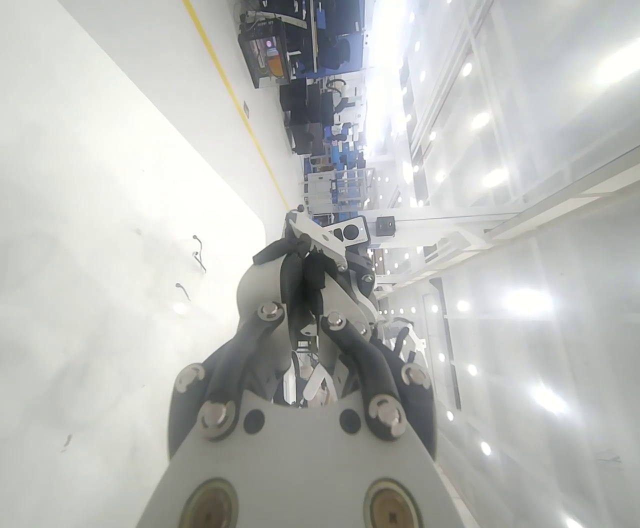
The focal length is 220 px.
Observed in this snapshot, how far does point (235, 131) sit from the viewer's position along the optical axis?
2041 millimetres

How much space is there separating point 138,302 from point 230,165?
1921mm

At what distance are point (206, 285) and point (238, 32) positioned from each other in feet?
9.71

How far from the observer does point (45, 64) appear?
19.2 centimetres

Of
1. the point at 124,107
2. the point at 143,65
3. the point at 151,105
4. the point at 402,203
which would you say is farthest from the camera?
the point at 402,203

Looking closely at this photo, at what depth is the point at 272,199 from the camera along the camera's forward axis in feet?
10.12

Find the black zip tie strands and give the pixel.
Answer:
(315,272)

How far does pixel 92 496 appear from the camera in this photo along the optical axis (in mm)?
206

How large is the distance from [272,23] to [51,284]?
10.222 ft

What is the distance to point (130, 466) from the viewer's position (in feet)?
0.80

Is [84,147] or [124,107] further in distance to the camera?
[124,107]

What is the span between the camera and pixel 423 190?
733.9 cm

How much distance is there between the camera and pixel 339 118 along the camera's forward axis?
13.769 ft

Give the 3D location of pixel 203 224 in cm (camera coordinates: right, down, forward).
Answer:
(-19.1, -7.0, 40.8)

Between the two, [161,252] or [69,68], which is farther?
[161,252]

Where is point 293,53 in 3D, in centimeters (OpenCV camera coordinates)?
(-16.6, -246.3, 263.0)

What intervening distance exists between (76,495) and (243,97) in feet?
9.21

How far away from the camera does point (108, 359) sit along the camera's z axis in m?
0.23
